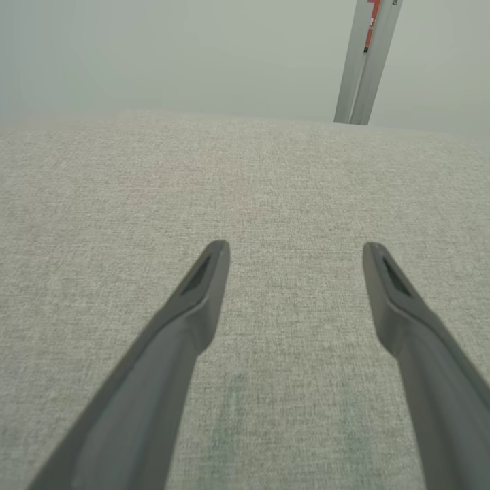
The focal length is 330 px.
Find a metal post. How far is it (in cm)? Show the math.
Pixel: (364, 62)
Opposite edges: (346, 56), (384, 64)
Size in the image = √((384 - 346)² + (64 - 56)²) = 39 px
Actual size ≈ 7.7 cm
Depth = focal length × actual size / size in the image = 330 × 7.7 / 39 = 65.2 cm
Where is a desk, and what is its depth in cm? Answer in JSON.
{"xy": [54, 239], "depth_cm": 19.5}
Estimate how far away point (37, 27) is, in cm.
54.0
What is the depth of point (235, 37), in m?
0.58
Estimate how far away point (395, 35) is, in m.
0.60
